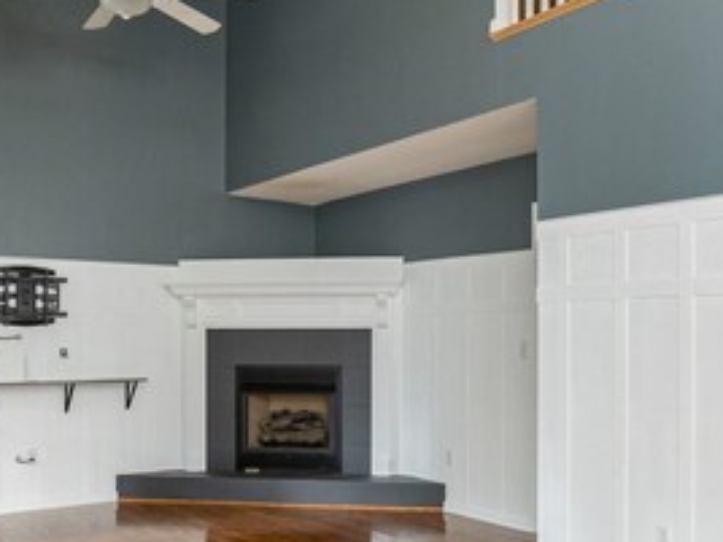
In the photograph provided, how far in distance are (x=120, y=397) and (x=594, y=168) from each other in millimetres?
4526

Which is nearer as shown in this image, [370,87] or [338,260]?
[370,87]

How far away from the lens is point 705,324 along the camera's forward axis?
373 cm

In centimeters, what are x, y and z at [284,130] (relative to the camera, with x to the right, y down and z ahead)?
(-60, -109, 692)

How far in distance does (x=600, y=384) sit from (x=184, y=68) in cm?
497

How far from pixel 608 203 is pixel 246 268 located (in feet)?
12.5

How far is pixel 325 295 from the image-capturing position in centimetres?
722

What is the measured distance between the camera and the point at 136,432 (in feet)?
23.5

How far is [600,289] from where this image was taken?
4199mm

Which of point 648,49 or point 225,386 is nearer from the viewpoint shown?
point 648,49

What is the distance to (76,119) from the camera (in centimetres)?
711

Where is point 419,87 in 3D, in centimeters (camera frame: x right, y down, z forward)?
(37, -114, 546)

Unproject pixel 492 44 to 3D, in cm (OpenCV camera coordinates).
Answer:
(75, -127, 493)

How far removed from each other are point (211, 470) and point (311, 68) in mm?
3434

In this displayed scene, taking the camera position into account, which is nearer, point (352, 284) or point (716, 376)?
point (716, 376)

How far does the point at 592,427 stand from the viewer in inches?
165

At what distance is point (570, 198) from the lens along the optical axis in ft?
14.4

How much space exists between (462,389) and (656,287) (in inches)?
110

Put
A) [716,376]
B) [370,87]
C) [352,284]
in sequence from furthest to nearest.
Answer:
[352,284] > [370,87] > [716,376]

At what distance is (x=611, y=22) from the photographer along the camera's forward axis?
13.8ft

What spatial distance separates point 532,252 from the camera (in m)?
5.99

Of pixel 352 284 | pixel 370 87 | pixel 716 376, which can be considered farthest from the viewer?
pixel 352 284

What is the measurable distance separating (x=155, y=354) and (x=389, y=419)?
2.05 meters
